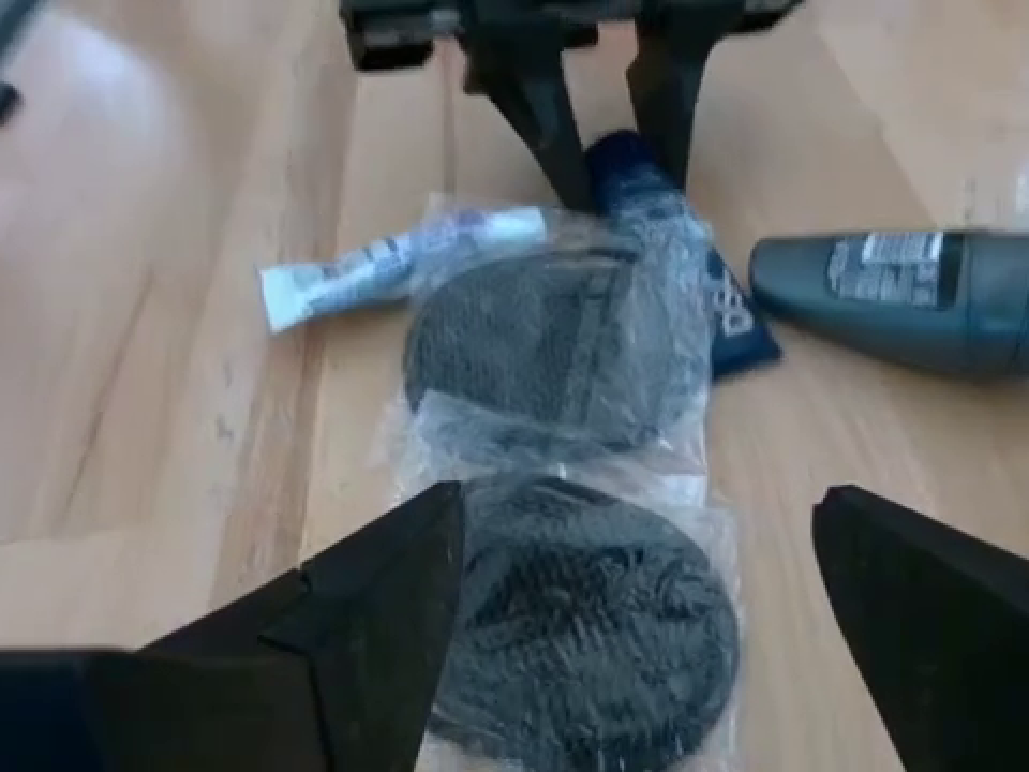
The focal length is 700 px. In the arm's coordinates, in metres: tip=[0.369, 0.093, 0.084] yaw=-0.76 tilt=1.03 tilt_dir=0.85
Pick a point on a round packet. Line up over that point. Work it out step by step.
Round packet: pixel (577, 612)
Going straight down, the gripper lands at: (633, 666)
Error right in the picture ≈ -0.013 m
Error up in the picture ≈ 0.014 m
Picture right, in the arm's axes = (cos(yaw), sin(yaw)) = (cos(-0.76), sin(-0.76)) = (0.725, -0.689)
Picture up, in the arm's axes = (-sin(yaw), cos(yaw)) = (0.689, 0.725)
Move = error right · picture right + error up · picture up = -0.013 · (0.725, -0.689) + 0.014 · (0.689, 0.725) = (0.000, 0.019) m
Goal = tip + move = (0.369, 0.093) + (0.000, 0.019) = (0.369, 0.112) m
Length of the move = √(0.000² + 0.019²) = 0.019 m
Lined up before the move (within 0.02 m)? 0.019 < 0.02, so yes
